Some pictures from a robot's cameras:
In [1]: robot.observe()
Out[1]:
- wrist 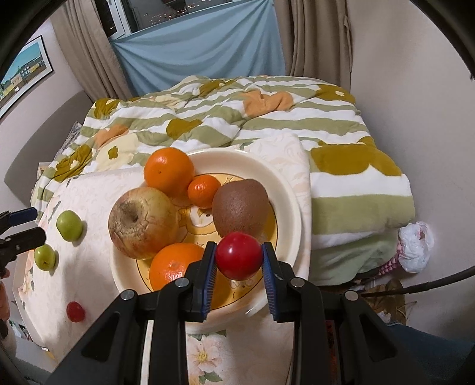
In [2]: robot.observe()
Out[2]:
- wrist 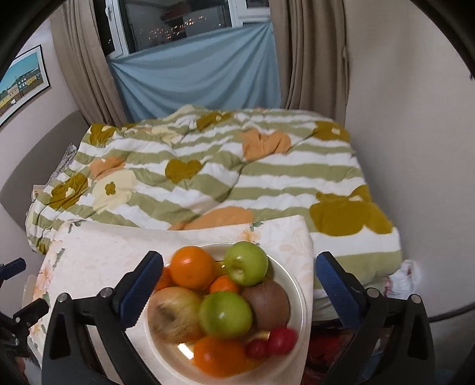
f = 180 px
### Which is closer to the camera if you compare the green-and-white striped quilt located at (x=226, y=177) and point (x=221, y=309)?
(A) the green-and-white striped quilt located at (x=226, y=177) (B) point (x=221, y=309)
B

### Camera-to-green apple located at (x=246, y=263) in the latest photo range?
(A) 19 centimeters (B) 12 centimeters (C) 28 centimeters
A

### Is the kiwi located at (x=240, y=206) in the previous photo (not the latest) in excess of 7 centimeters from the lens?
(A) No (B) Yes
B

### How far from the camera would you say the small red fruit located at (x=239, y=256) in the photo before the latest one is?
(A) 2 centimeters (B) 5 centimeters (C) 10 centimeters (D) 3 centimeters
C

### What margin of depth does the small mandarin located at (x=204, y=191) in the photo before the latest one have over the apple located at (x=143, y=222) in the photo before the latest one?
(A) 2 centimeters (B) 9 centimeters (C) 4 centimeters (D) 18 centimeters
C

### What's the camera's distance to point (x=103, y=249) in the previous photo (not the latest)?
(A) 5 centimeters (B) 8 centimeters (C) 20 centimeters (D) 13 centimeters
C

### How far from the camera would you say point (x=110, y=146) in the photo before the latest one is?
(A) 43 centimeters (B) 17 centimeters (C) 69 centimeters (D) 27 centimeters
C

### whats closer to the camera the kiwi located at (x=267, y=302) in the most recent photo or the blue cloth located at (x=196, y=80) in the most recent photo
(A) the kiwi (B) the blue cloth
A

